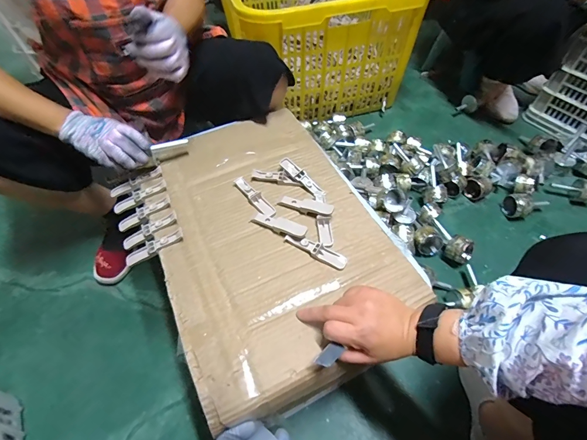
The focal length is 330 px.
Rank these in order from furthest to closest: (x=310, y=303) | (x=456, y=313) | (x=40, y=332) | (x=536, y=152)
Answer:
(x=536, y=152) > (x=40, y=332) > (x=310, y=303) > (x=456, y=313)

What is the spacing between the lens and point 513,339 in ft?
1.025

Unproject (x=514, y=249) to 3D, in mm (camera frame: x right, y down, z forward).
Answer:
(564, 75, 830)

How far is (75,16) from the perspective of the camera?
1.813 ft

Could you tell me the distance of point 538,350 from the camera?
283 mm

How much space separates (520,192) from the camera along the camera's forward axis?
2.958 ft

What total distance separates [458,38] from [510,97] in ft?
0.909

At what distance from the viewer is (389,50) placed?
3.384ft

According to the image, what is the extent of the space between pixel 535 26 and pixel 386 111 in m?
0.466

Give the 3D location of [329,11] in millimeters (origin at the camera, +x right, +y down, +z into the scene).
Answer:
(90, -519, 810)

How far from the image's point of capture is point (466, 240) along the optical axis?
30.68 inches

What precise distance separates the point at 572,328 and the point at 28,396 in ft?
2.941

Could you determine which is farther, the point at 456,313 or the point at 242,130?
the point at 242,130

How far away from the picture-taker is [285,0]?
152.7 cm

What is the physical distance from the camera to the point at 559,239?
38.1cm

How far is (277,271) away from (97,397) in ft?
1.658

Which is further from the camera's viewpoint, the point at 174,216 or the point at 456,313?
the point at 174,216

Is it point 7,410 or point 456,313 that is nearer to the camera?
point 456,313

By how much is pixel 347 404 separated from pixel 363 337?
1.165ft

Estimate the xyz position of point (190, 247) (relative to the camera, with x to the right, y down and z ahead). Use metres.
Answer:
(-0.161, 0.043, 0.510)

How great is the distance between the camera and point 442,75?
55.46 inches

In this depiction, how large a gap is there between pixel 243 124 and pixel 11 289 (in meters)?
0.698

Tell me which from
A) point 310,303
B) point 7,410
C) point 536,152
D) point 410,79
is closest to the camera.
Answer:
point 310,303
